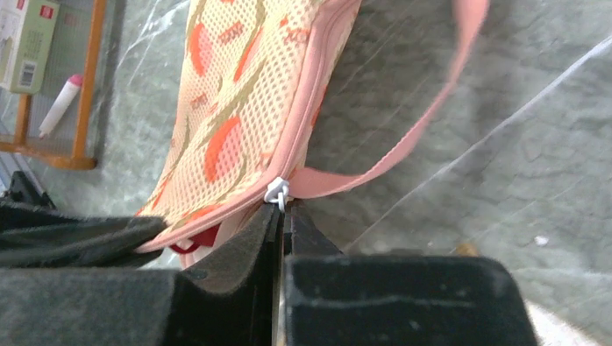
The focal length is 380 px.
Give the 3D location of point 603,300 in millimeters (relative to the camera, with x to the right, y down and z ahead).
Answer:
(117, 50, 151)

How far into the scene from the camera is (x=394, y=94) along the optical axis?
0.204 m

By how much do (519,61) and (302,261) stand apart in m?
0.176

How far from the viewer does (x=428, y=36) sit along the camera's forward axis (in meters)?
0.194

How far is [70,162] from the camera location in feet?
1.206

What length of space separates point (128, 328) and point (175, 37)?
33.4cm

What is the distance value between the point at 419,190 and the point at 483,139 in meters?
0.039

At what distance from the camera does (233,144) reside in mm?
145

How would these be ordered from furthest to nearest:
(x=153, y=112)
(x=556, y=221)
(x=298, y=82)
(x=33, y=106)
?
(x=33, y=106)
(x=153, y=112)
(x=556, y=221)
(x=298, y=82)

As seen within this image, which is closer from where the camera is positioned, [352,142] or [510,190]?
[510,190]

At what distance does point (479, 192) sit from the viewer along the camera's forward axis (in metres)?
0.179

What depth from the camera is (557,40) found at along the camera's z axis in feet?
0.529

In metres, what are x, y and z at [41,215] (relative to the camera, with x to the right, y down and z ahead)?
(-0.104, 0.017, 0.148)

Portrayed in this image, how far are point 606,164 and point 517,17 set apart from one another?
7.4 centimetres

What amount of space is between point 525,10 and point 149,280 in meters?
0.195

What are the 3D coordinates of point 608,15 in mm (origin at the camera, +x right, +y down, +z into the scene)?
(122, -64, 151)

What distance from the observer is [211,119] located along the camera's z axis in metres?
0.157

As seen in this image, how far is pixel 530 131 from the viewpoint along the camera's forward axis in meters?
0.167

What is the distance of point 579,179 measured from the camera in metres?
0.157

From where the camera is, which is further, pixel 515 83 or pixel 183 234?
pixel 515 83

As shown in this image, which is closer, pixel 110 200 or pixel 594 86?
pixel 594 86

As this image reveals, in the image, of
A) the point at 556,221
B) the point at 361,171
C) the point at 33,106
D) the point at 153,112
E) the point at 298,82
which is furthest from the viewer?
the point at 33,106

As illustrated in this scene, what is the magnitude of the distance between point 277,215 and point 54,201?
1.481 ft
